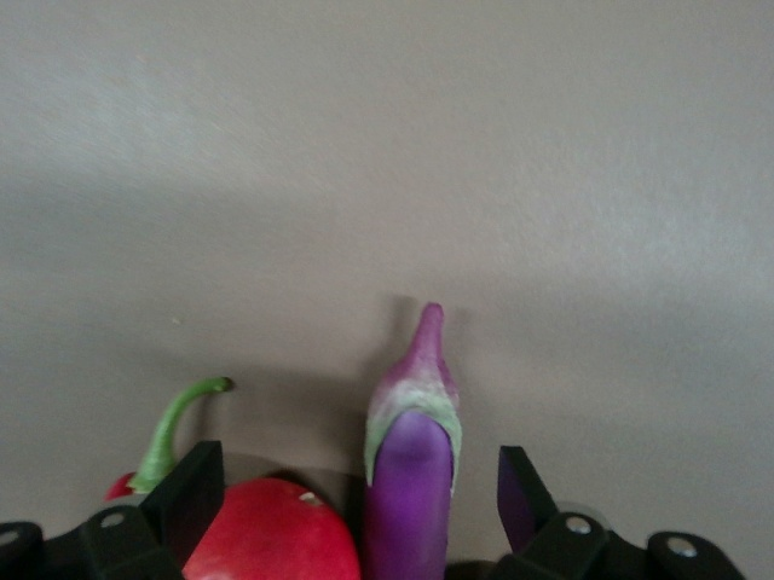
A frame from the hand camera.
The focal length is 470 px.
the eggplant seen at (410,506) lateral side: Right
